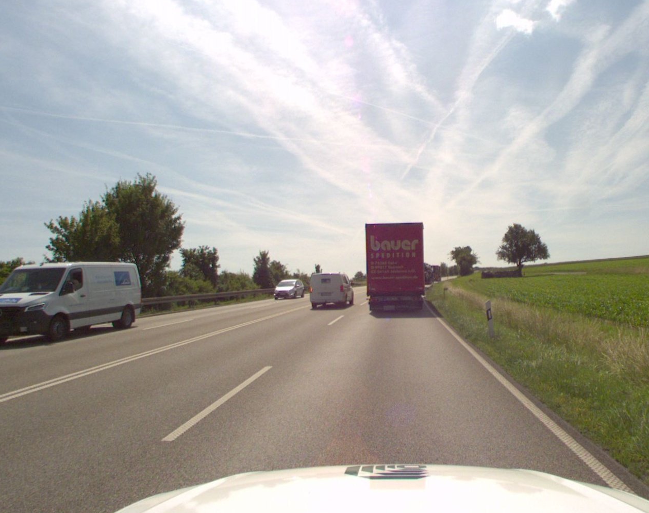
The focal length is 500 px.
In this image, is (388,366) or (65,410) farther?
(388,366)

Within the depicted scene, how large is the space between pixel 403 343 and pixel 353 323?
5.76 meters

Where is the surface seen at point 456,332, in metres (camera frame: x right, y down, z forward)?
(3.73, 2.08, 13.50)

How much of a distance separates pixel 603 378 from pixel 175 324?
53.4 ft

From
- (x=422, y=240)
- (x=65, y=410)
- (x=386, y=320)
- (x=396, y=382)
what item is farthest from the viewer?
(x=422, y=240)

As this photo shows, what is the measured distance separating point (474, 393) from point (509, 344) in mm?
4018

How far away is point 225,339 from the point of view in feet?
44.5

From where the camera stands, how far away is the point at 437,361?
8756mm

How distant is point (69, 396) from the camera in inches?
285

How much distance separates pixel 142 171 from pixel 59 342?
19.0 meters

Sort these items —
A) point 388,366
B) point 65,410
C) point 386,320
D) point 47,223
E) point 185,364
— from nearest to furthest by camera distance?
point 65,410, point 388,366, point 185,364, point 386,320, point 47,223

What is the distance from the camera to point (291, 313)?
2343 centimetres

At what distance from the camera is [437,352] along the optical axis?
9.87m

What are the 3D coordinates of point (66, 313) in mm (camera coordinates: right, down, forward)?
(-7523, 1675, 15714)

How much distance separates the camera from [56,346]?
13.8 metres

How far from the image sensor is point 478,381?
698 cm

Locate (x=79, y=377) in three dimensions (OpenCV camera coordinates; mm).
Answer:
(-4017, 2003, 8777)

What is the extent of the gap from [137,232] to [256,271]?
85.0 feet

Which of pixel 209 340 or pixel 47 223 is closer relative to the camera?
pixel 209 340

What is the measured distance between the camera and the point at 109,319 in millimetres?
17672

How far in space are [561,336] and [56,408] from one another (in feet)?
34.0

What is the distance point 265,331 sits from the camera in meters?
15.6

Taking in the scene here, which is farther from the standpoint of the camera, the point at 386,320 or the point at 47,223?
the point at 47,223
